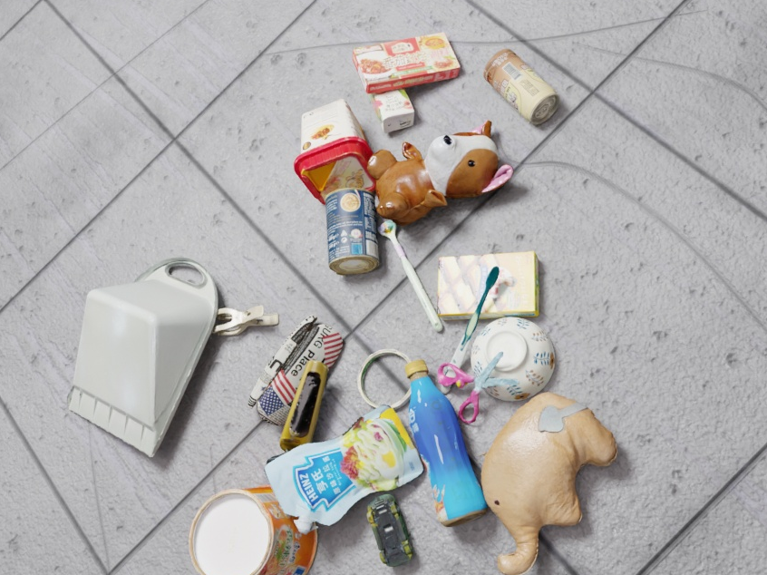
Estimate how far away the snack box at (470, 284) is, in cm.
115.9
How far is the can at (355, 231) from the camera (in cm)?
122.5
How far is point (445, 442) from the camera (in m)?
1.06
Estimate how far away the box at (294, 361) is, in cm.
119.3
